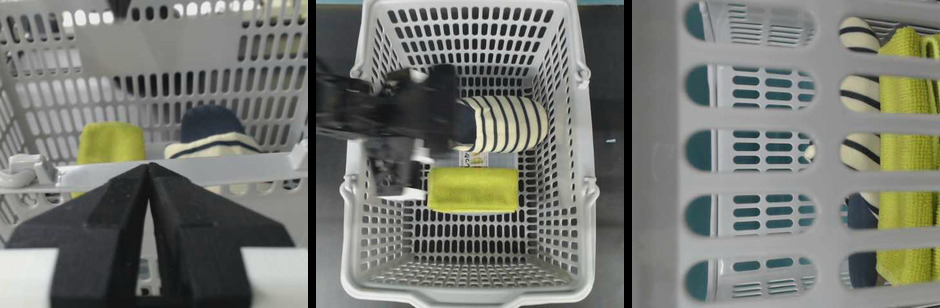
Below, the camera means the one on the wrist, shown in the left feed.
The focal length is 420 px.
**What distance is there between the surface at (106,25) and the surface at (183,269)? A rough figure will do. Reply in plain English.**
About 15 inches apart.

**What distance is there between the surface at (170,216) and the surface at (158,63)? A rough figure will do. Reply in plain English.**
About 15 inches apart.

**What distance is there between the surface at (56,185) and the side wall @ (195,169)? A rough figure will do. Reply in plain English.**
About 3 inches apart.

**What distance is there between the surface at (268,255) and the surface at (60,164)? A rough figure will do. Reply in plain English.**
About 18 inches apart.

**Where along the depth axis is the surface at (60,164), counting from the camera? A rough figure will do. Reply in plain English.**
Around 20 inches.

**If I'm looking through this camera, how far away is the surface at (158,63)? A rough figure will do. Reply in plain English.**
Maybe 18 inches.

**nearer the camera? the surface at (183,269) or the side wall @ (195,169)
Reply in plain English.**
Closer: the surface at (183,269)

